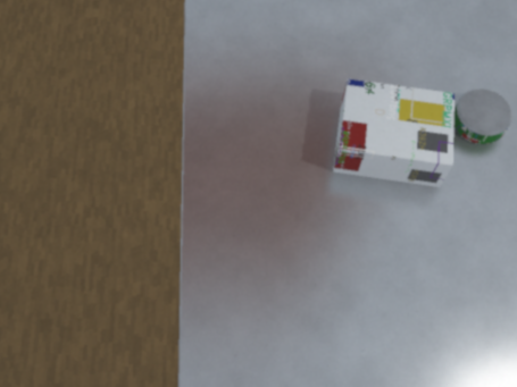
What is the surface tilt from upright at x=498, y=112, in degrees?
about 90 degrees
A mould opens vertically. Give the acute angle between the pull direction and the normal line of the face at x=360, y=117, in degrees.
about 0 degrees
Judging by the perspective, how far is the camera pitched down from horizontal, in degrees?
about 64 degrees
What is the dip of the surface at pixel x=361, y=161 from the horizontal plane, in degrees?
about 90 degrees
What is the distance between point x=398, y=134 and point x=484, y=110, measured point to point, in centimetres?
about 16 centimeters
